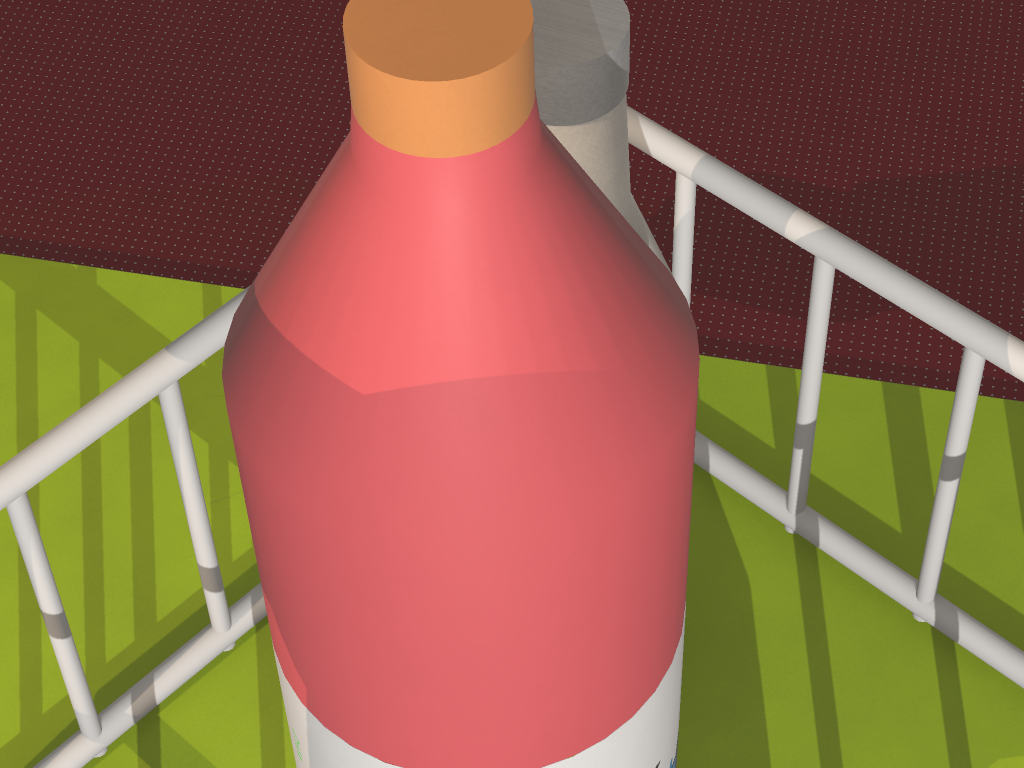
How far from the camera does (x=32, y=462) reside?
52.1 centimetres

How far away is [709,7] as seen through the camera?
6.169ft

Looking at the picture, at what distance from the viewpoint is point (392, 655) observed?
1.310 ft

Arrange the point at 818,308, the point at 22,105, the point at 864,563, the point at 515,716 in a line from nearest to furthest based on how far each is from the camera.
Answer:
1. the point at 515,716
2. the point at 818,308
3. the point at 864,563
4. the point at 22,105

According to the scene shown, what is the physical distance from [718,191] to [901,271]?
0.056 m

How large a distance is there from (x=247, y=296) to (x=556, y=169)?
0.233 feet

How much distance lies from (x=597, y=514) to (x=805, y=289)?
130.2 cm

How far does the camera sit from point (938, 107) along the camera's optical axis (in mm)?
1788

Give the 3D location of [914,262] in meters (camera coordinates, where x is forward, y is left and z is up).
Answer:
(1.673, -0.312, 0.094)

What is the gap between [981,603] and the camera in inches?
25.17

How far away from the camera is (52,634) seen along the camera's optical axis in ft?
1.860

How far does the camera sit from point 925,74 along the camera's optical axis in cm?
181.5

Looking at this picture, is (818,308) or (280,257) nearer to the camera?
(280,257)

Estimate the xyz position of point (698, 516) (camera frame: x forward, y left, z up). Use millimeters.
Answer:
(663, -57, -41)

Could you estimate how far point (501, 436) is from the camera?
1.191 ft

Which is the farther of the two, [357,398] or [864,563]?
[864,563]

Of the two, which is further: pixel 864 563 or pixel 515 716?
pixel 864 563

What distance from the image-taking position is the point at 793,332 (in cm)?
162.8

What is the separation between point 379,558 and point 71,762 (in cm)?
25.8

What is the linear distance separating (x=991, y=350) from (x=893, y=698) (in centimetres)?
12.7

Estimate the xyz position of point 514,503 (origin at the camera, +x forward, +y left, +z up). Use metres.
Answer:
(0.368, 0.000, -0.020)

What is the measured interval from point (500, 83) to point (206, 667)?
336 millimetres

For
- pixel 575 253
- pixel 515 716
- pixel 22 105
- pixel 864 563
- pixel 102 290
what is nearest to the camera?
pixel 575 253
